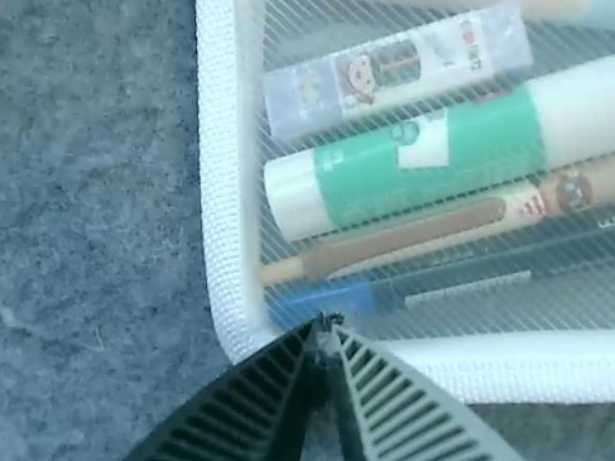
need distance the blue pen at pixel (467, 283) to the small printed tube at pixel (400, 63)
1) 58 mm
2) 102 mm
1
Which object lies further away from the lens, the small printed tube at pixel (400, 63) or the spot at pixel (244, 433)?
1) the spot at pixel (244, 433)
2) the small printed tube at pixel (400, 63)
2
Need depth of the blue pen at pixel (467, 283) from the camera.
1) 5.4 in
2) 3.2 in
1
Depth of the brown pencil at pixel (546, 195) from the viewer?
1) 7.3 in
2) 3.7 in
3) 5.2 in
3
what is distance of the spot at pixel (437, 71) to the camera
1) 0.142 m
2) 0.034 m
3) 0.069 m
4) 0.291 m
1
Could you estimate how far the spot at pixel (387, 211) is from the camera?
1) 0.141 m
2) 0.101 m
1
